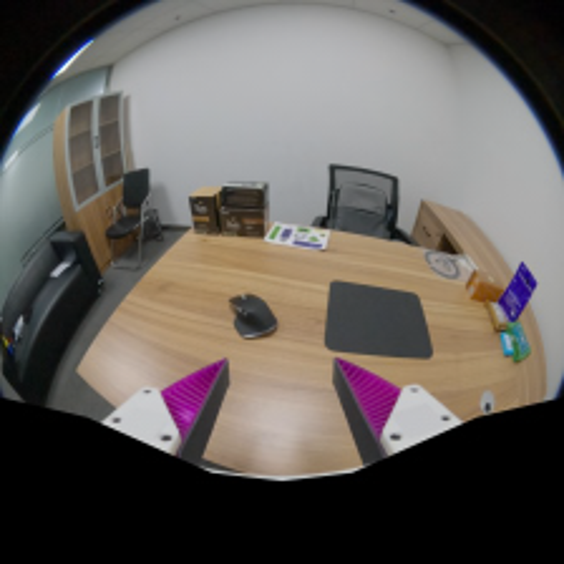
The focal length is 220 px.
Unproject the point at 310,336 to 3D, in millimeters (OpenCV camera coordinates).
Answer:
(57, 110, 431)

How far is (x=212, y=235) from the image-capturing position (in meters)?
0.720

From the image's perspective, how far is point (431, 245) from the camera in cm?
109.0

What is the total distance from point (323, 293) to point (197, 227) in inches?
18.96

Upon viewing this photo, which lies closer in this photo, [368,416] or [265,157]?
[368,416]

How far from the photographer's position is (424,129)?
1.134 metres

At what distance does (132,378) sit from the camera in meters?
0.321

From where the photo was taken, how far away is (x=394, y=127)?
4.000 ft

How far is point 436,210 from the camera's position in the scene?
111.3 cm

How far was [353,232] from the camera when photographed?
1.051 metres

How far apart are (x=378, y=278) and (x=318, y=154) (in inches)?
54.84

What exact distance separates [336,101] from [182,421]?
1875 millimetres

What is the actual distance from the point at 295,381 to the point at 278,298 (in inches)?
8.14

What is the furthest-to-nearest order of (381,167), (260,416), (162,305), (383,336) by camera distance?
1. (381,167)
2. (162,305)
3. (383,336)
4. (260,416)

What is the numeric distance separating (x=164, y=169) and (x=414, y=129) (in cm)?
235.1

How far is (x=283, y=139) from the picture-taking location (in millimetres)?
1511

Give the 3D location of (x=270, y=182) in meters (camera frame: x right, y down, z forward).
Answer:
(-0.101, -0.854, 1.780)

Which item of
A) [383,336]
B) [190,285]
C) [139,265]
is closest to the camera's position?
[383,336]

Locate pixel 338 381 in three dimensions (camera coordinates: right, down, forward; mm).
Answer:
(40, 71, 141)

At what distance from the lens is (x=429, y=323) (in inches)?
17.70

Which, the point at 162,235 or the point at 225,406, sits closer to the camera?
the point at 225,406

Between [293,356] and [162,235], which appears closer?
[293,356]

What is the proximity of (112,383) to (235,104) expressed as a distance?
1966 millimetres
